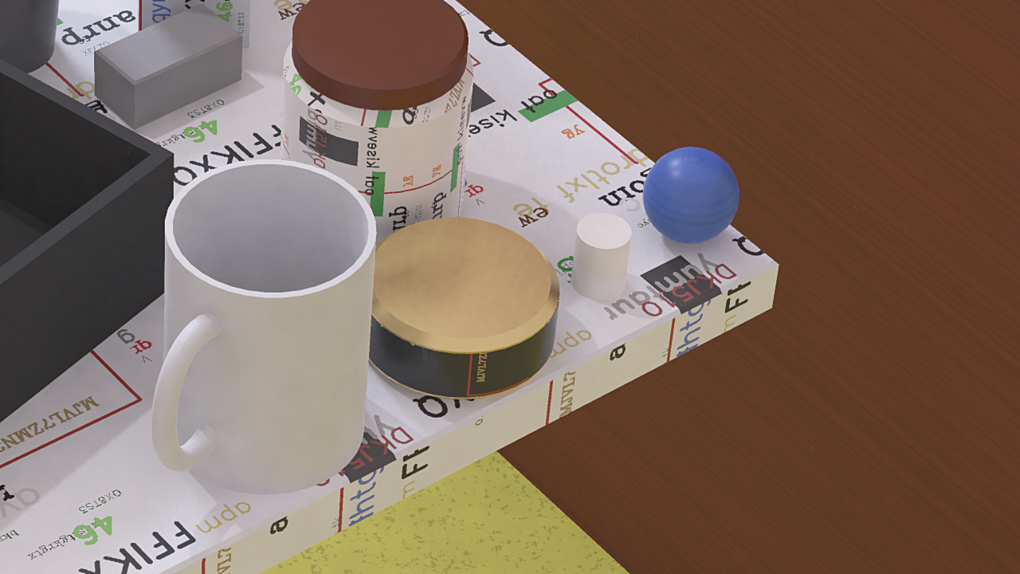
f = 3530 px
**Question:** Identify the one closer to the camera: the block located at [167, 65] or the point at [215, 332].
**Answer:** the point at [215, 332]

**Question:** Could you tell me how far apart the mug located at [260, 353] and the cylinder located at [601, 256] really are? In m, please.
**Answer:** 0.20 m

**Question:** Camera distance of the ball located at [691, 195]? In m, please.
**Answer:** 1.54 m

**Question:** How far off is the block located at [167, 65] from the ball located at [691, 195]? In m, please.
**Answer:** 0.25 m

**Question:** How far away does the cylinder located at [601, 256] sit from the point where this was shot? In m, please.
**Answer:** 1.52 m

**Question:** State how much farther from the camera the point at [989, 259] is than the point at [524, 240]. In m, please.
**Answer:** 0.34 m

